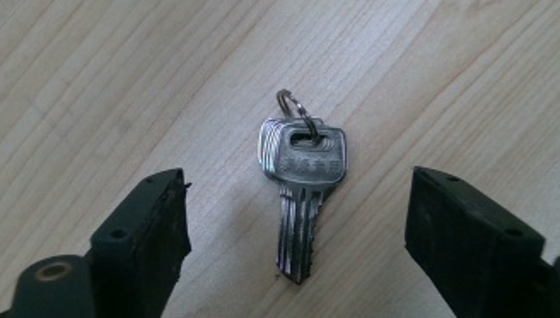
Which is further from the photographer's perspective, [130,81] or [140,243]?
[130,81]

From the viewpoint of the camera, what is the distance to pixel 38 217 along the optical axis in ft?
0.46

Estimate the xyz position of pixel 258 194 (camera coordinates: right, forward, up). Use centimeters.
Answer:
(-0.8, 13.4, -1.3)

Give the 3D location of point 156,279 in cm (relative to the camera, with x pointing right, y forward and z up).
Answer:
(-2.6, 7.6, -2.5)

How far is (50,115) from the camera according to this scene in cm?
14.5

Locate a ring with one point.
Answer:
(301, 110)

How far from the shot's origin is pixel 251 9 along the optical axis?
0.463ft

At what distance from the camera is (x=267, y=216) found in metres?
0.13

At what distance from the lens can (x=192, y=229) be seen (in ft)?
0.44

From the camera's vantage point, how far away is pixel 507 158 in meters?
0.13

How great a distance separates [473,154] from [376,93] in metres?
0.04

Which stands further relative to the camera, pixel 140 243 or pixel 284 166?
pixel 284 166

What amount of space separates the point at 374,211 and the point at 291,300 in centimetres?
4.3

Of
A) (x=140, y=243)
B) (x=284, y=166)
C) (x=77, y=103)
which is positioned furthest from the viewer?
(x=77, y=103)

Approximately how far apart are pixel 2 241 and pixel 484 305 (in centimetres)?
16.6

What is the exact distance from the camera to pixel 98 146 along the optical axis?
0.464 ft

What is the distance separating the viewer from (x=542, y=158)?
127 millimetres

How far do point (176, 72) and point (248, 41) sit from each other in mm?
30
